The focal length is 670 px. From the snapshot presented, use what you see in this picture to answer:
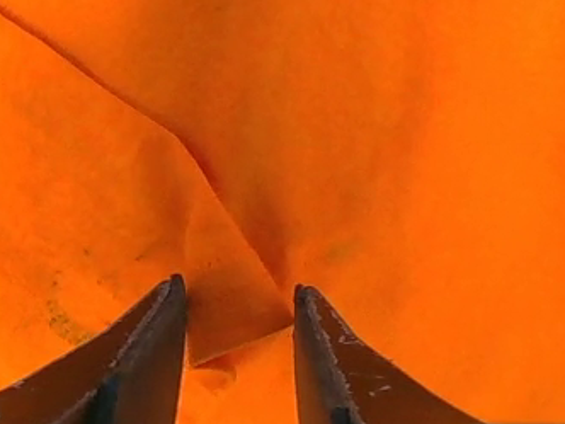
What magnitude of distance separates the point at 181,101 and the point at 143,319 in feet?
0.187

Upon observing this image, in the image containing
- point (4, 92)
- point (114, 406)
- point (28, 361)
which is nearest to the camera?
point (114, 406)

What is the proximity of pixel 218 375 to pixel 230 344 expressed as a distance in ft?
0.045

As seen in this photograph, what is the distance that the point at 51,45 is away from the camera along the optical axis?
0.144 m

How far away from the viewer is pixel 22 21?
0.142m

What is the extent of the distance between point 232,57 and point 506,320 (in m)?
0.102

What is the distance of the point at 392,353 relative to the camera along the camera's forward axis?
7.12 inches

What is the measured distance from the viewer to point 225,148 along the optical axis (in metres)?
0.156

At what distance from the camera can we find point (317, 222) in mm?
164

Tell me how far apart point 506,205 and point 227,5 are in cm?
8.5

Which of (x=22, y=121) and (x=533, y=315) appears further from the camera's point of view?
(x=533, y=315)

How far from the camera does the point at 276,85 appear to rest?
0.502 ft

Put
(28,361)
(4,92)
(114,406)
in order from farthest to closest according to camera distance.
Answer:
(28,361)
(4,92)
(114,406)

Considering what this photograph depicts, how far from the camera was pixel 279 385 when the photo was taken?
0.181 meters

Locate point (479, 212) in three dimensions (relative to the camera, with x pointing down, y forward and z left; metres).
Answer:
(0.000, 0.171, -0.050)

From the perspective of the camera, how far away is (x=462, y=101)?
16.0 centimetres

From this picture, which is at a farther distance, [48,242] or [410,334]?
[410,334]

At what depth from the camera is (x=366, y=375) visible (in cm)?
9.2

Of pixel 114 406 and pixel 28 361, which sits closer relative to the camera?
pixel 114 406

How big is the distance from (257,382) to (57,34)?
10.1 cm

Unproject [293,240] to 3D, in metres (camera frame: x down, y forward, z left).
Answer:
(0.007, 0.165, -0.003)

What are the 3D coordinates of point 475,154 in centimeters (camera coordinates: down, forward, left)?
(-1.4, 16.5, -4.7)

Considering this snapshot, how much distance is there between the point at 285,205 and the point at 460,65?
53 mm
